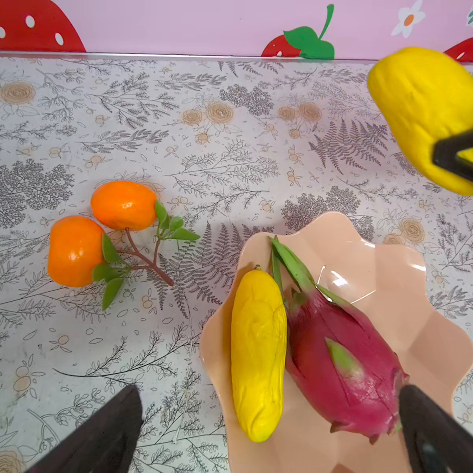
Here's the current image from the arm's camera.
Prompt: Suppose a tracker confused the two and placed the magenta dragon fruit near <339, 360> at the yellow fruit near <258, 352>'s location. In the image, is its error toward the right or left?
Response: Left.

Prompt: If the gripper's shell got scuffed by the joined oranges, which side, right or left in the camera's view, would the scuff least likely be on?
Response: Right.

Prompt: To tow the joined oranges toward the nearer side edge of the picture, do you pull it right?
Response: No.

Prompt: If each object's y is its pixel distance from the top edge of the image, which is nearer zero, the joined oranges or the magenta dragon fruit near <339, 360>?
Response: The joined oranges.

Prompt: If a robot that mixes up left and right were told to grab the one on the right in this view, which of the magenta dragon fruit near <339, 360> or the yellow fruit near <258, 352> would it grab?
Response: The yellow fruit.

